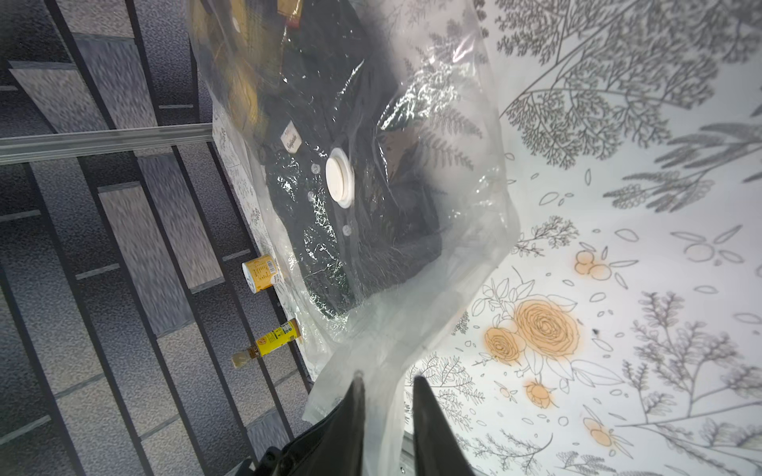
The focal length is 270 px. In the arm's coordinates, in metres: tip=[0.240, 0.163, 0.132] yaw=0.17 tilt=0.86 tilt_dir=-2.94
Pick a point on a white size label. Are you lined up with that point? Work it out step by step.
White size label: pixel (289, 137)
Where the gripper would land, going straight down: (537, 261)
Error right in the image ≈ -0.260 m
Error up in the image ≈ 0.044 m
Image right, in the arm's axes = (cos(yaw), sin(yaw)) = (cos(0.17), sin(0.17)) = (0.986, 0.169)
Image up, in the arm's axes = (-sin(yaw), cos(yaw)) = (-0.169, 0.986)
Move = error right * image right + error up * image up = -0.260 * (0.986, 0.169) + 0.044 * (-0.169, 0.986) = (-0.264, -0.001) m
Goal = tip + move = (0.240, 0.163) + (-0.264, -0.001) = (-0.024, 0.162) m
Distance to move = sqrt((-0.264)^2 + (-0.001)^2) = 0.264 m
Lined up (within 0.02 m)? 0.264 >= 0.02, so no
